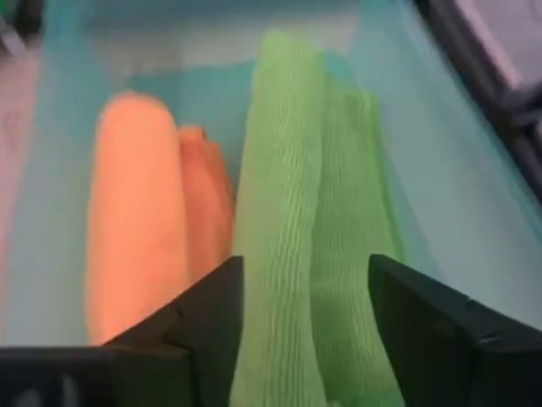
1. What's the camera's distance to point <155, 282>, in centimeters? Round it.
12 centimeters
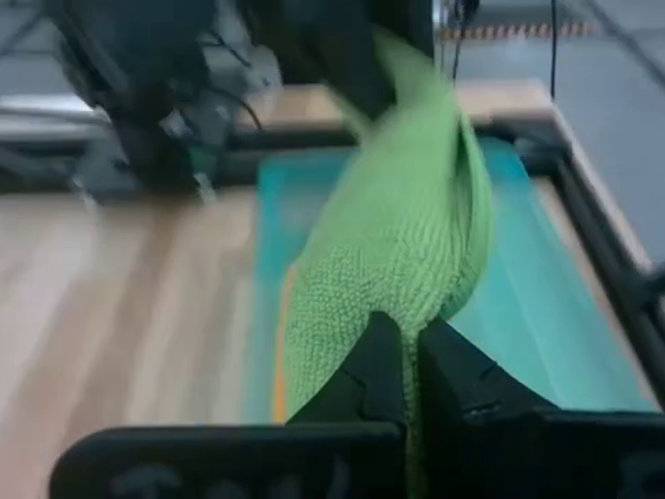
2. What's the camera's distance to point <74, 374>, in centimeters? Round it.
30 centimeters
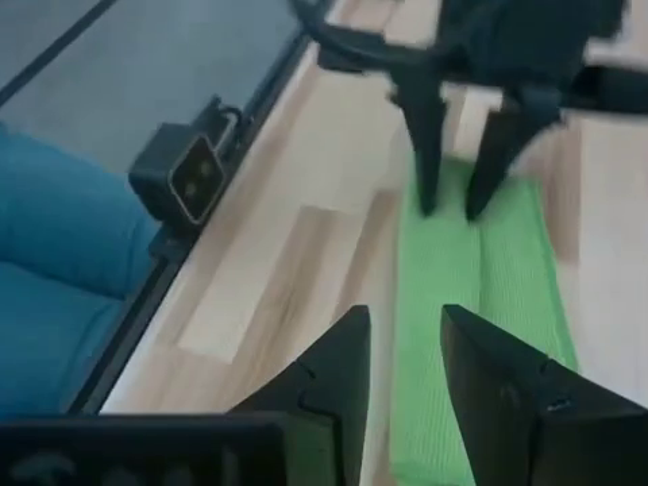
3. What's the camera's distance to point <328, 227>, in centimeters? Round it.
28 centimeters
